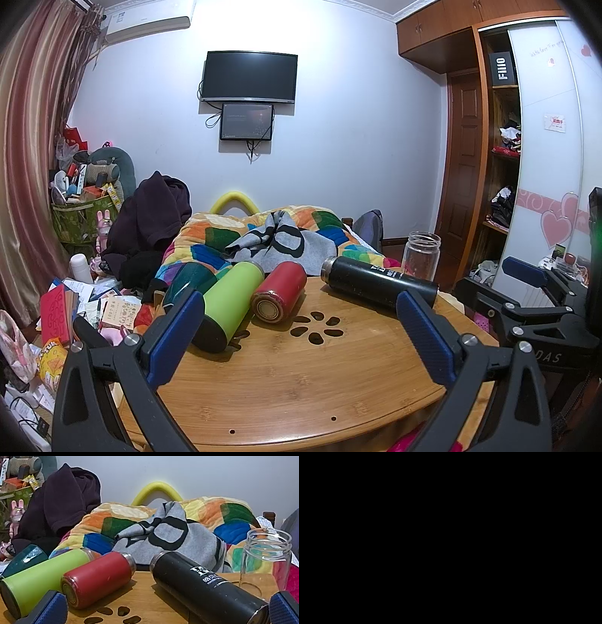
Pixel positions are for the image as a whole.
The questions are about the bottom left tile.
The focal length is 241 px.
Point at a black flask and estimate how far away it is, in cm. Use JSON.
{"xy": [211, 599], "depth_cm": 28.2}
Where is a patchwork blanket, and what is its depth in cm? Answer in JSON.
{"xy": [234, 517], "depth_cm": 98.9}
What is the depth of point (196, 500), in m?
1.23
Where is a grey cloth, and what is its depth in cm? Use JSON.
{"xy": [168, 536], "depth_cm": 68.9}
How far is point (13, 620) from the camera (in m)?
0.30
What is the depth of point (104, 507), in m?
1.11
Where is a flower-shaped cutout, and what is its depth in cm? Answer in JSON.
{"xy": [113, 622], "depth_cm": 31.7}
